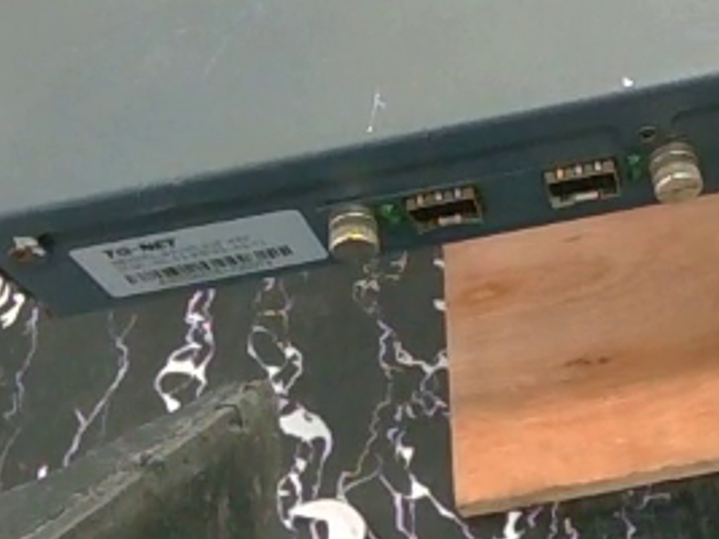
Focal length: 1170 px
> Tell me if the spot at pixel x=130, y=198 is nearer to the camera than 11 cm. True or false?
False.
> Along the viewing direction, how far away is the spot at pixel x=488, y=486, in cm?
About 50 cm.
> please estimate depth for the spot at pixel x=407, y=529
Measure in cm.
About 52 cm.
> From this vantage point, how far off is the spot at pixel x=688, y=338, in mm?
About 507 mm.
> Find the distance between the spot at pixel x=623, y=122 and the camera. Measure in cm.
About 22 cm.
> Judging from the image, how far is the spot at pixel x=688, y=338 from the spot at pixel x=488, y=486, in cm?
About 11 cm.
